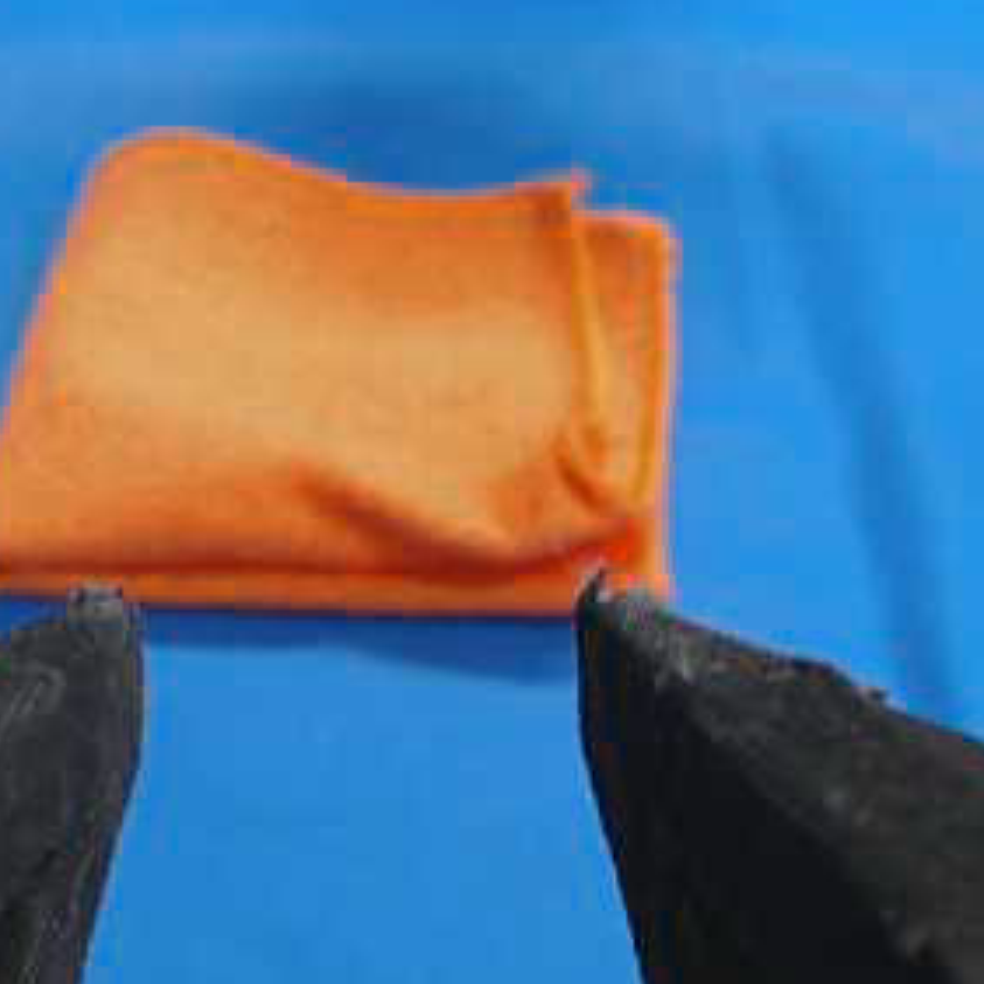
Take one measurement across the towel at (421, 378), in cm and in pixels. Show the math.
Real size: about 14.5 cm
Opposite edges: (19, 361), (670, 389)
Apparent size = sqrt((670 - 19)^2 + (389 - 361)^2) = 652 px
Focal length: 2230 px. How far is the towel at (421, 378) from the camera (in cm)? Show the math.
Depth = focal length * real size / apparent size = 2230 * 14.5 / 652 = 49.6 cm
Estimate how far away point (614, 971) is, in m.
0.395
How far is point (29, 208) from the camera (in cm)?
58.3
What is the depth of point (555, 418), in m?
0.480
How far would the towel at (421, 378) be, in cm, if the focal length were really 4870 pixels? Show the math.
Depth = focal length * real size / apparent size = 4870 * 14.5 / 652 = 108.3 cm
